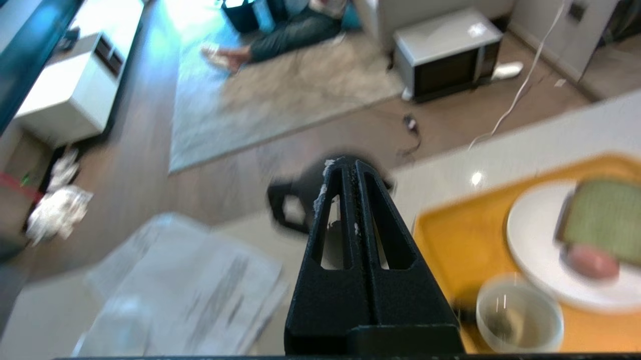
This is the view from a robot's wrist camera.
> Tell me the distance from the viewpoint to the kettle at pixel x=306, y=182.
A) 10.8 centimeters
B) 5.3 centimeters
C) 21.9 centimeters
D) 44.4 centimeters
D
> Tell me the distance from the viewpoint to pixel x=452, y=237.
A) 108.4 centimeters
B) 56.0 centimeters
B
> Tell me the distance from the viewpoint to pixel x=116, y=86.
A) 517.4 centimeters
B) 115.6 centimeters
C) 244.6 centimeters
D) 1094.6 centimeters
C
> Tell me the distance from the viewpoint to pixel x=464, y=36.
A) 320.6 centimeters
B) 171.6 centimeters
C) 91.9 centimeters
B
